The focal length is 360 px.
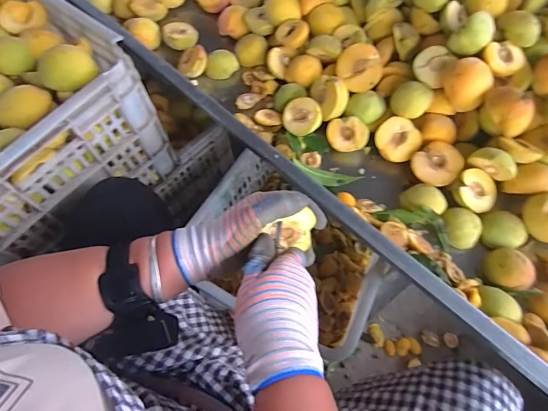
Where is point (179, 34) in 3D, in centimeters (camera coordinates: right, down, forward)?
(-18.3, -33.3, 68.9)

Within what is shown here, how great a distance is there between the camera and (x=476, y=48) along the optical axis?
51.1cm

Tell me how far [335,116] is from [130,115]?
31.4cm

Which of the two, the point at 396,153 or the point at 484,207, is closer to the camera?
the point at 484,207

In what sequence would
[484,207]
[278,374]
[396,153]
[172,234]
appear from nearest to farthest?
[278,374] → [172,234] → [484,207] → [396,153]

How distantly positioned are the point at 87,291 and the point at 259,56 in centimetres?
51.2

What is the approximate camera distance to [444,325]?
2.694 ft

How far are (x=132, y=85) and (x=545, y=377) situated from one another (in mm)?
622

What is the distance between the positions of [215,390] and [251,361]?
158 millimetres

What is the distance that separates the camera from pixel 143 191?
1.904ft

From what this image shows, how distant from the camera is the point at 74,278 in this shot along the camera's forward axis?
35.7cm

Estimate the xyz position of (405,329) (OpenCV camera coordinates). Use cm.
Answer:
(31.6, 29.6, 85.2)

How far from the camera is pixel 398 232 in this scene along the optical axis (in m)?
0.480

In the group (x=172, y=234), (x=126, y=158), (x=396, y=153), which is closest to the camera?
(x=172, y=234)

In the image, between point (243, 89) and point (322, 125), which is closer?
point (322, 125)

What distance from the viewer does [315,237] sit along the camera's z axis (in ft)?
2.495

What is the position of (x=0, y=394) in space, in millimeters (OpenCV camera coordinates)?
(-145, 100, 204)

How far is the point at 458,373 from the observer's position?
41.7 centimetres

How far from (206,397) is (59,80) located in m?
0.451

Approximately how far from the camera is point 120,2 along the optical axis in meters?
0.737

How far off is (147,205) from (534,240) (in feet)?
1.921

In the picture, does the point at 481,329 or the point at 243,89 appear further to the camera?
the point at 243,89

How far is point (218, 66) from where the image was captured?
2.154ft
